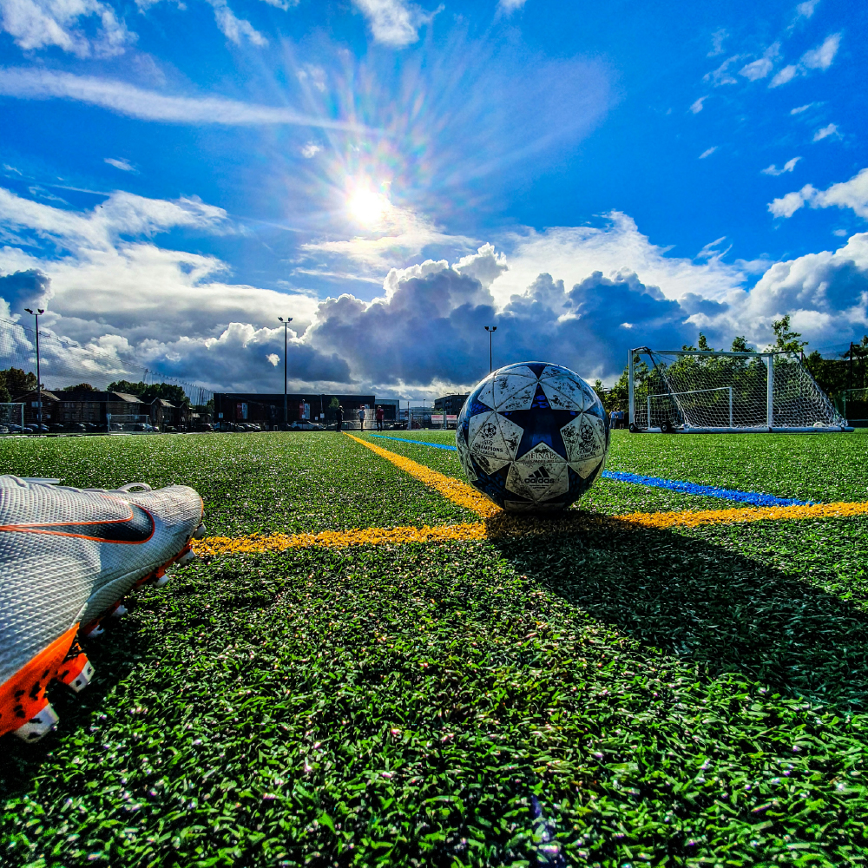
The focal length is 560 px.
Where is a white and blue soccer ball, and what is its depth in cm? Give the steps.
Pixel: (533, 437)
Endpoints: (455, 437), (608, 437)
Size in pixels = 608 − 455 = 153 px
Actual size ≈ 22.0 cm
Depth = focal length × actual size / size in pixels = 560 × 22.0 / 153 = 80.5 cm
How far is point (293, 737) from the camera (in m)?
0.409
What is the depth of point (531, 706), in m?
0.429
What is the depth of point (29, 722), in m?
0.404
